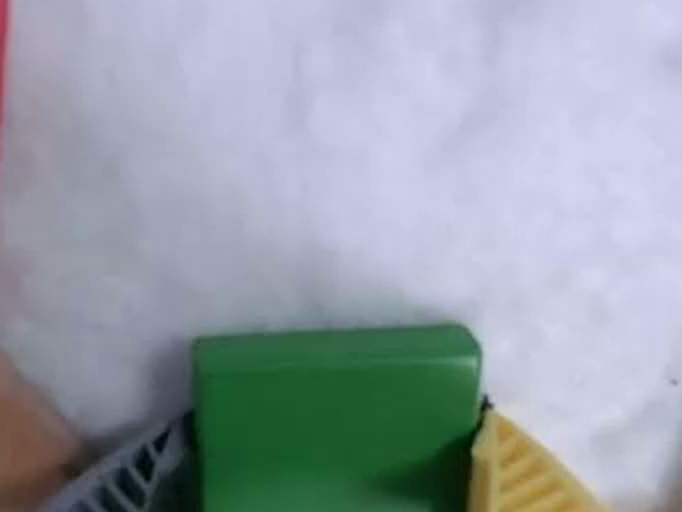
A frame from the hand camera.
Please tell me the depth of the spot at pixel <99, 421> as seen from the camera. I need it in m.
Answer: 0.117 m
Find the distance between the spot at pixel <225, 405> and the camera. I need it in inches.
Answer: 4.1 in
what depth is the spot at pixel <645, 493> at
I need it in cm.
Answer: 12.6 cm
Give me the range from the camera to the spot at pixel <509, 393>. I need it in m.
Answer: 0.119 m
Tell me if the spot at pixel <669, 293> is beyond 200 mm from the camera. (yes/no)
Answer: no
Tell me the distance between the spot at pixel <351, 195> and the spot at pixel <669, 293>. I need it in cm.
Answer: 4.2 cm
